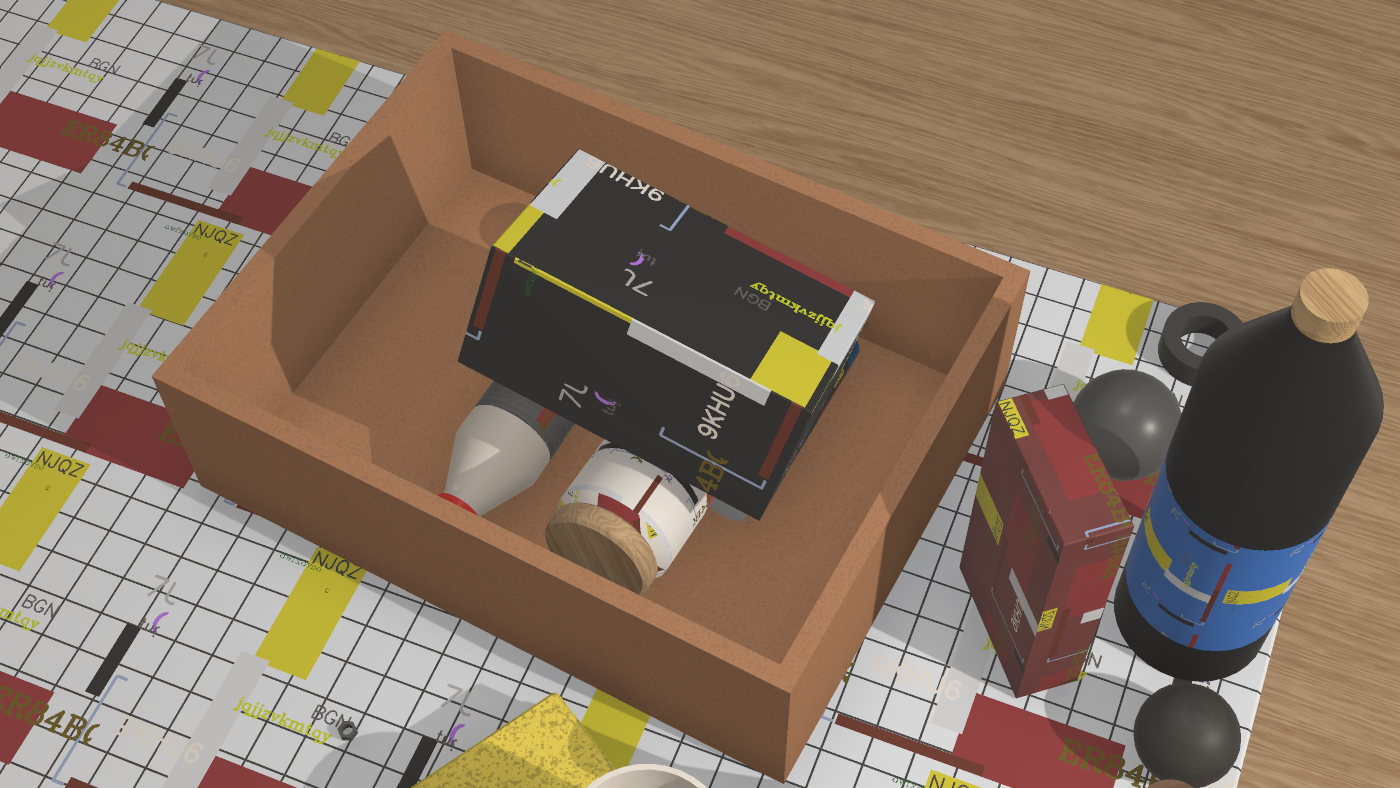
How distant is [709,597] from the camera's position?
43.70 inches

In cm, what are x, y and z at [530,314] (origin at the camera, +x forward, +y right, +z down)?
(99.3, -8.9, -4.2)

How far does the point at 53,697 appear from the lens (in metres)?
1.082

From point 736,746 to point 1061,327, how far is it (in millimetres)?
362

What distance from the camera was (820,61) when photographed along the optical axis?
246.3 cm

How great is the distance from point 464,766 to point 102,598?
258 millimetres

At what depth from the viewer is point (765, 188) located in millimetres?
1140

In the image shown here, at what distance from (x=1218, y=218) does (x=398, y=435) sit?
56.09 inches

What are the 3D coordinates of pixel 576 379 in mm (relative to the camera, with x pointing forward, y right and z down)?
(1007, -65, -8)

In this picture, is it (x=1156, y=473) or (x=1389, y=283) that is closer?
(x=1156, y=473)

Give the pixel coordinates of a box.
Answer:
[1042,539]

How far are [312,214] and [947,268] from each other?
0.375 m

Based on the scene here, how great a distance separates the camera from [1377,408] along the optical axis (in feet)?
2.936

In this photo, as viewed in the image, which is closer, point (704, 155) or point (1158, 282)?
point (704, 155)

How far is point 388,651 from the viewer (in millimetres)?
1096

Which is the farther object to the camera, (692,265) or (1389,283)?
(1389,283)

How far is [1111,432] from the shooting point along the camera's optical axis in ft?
3.631

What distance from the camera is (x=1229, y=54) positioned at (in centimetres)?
246.3
